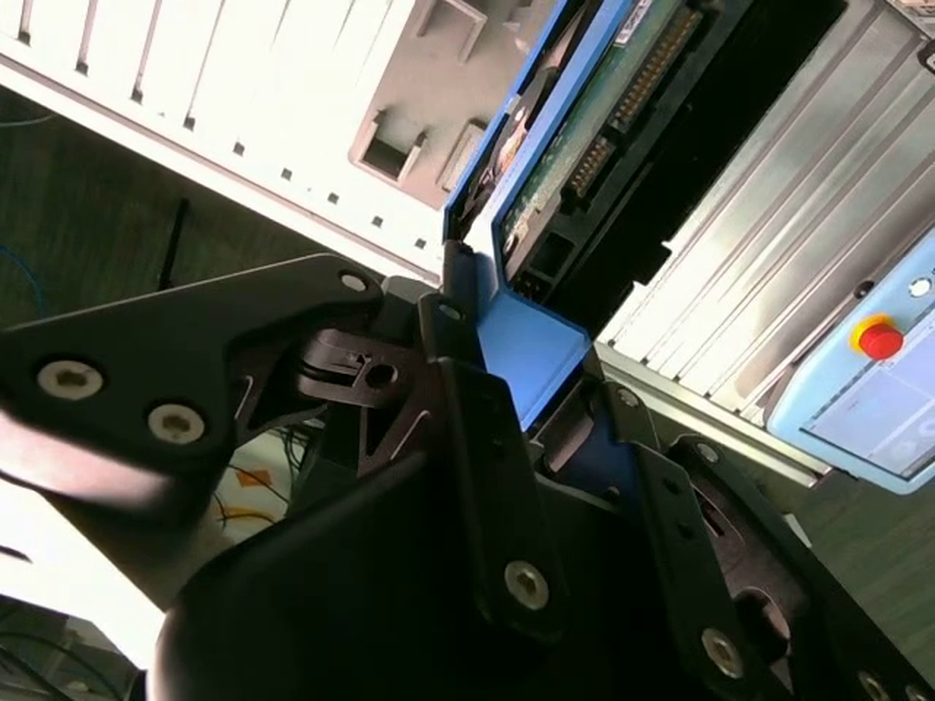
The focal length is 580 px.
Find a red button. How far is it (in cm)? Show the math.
Pixel: (881, 342)
Edge pixels: (869, 328), (895, 354)
Apparent span = sqrt((895 - 869)^2 + (354 - 328)^2) = 37 px
Actual span: about 2.8 cm
Distance from the camera = focal length * actual span / apparent span = 580 * 2.8 / 37 = 43.9 cm
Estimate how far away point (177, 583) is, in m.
0.06
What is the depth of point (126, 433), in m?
0.07
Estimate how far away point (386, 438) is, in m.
0.11
